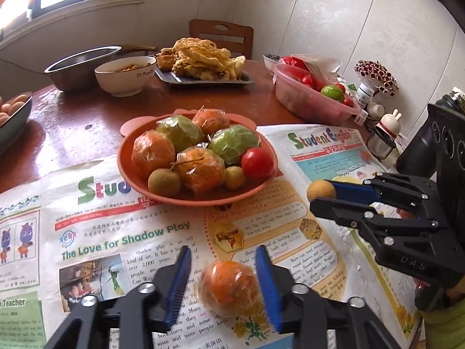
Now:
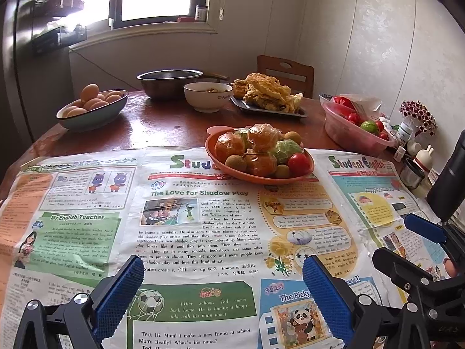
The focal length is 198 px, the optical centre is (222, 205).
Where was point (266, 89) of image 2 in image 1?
[200, 55]
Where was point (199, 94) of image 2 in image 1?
[114, 75]
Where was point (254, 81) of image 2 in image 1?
[184, 48]
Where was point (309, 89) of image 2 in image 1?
[248, 50]
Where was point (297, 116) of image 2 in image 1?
[240, 84]
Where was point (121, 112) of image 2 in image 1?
[29, 120]
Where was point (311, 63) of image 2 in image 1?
[250, 24]
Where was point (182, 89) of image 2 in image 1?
[94, 74]
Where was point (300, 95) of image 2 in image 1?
[242, 58]
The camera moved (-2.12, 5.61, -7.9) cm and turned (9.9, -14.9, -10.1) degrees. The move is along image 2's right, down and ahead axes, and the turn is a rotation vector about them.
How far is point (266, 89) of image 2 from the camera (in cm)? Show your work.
In image 1: (200, 55)
Lens distortion: too large to triangulate
Depth ≈ 43.1 cm
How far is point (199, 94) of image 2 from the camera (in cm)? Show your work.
In image 1: (114, 75)
Lens distortion: too large to triangulate
Depth ≈ 36.6 cm
